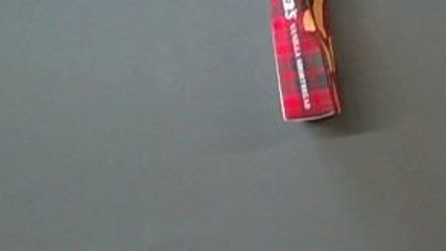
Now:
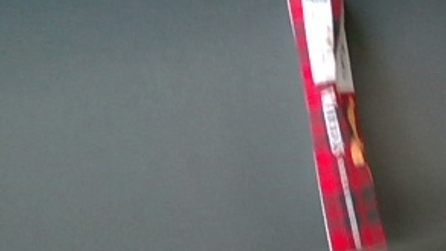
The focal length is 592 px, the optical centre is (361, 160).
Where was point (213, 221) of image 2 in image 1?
[192, 103]
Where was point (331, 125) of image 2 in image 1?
out of view
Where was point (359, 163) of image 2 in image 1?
[311, 29]
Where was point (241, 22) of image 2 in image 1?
out of view
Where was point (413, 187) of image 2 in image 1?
[375, 80]
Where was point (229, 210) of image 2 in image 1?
[206, 94]
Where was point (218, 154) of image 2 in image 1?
[199, 42]
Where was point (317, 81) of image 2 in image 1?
out of view
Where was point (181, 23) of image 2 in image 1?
out of view
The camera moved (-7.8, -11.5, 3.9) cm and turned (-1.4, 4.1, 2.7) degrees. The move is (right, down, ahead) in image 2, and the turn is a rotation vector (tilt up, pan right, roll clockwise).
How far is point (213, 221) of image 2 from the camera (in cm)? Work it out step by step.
In image 1: (192, 103)
Lens distortion: small
Without the rotation = (192, 103) rotated by (1.4, -4.1, -2.7) degrees = (142, 96)
Shift in y = 96 - 221 = -125 px
Pixels from centre = 96 - 160 = -64 px
Depth = (focal length * move down - pixels from centre * move ahead) / shift = (592 * (-11.5) - (-64) * 3.9) / (-125) = (-6808 - (-249.6)) / (-125) = -6558.4 / (-125) = 52.5 cm
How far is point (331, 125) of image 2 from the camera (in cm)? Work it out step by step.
In image 1: out of view, so can't triangulate
Depth by eye ≈ 42.2 cm
